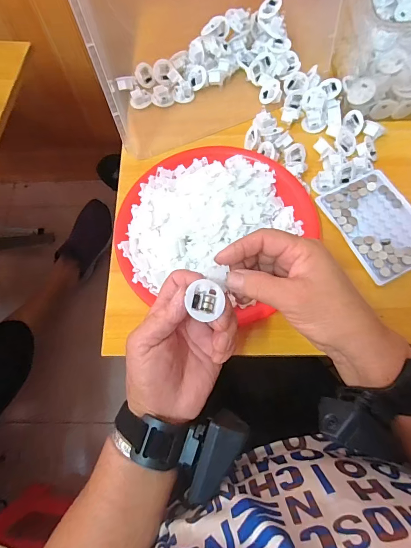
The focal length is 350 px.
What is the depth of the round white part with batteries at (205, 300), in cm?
27.5
